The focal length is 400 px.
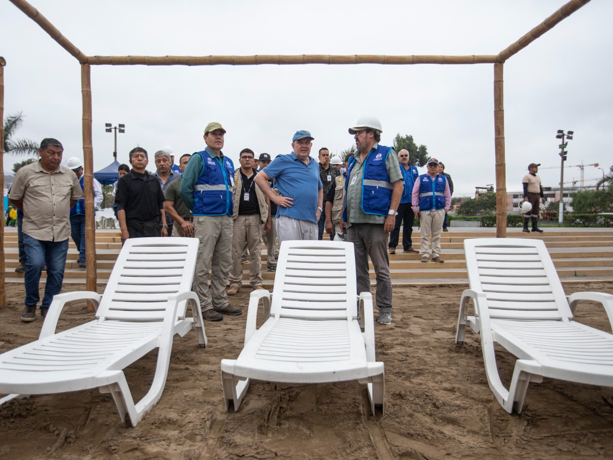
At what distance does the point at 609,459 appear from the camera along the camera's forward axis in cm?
211

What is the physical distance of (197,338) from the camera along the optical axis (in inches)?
152

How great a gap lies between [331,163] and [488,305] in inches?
205

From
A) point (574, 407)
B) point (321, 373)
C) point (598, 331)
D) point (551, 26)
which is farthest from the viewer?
point (551, 26)

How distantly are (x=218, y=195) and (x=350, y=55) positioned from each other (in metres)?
2.37

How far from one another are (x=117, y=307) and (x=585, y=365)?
3545 millimetres

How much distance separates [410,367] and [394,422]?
0.91m

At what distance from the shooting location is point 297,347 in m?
2.68

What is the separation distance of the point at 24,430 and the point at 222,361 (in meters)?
1.28

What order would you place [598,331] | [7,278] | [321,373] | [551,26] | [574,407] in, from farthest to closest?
[7,278], [551,26], [598,331], [574,407], [321,373]

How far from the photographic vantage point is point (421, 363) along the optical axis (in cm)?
344

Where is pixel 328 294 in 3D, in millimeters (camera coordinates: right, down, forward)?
(194, 592, 3688)

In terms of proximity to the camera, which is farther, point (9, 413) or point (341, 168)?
point (341, 168)

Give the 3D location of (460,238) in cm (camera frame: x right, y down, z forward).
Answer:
(392, 22, 1043)

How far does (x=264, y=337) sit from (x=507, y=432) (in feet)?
5.27

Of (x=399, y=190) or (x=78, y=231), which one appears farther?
(x=78, y=231)

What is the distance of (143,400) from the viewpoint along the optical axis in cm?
257

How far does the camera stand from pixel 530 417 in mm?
2552

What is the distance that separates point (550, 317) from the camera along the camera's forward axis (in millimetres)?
3562

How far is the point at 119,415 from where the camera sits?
8.07 ft

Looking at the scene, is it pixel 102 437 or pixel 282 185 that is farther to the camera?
pixel 282 185

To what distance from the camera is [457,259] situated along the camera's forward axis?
28.3 ft

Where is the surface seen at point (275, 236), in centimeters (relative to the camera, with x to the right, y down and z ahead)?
(-59, 13, 764)
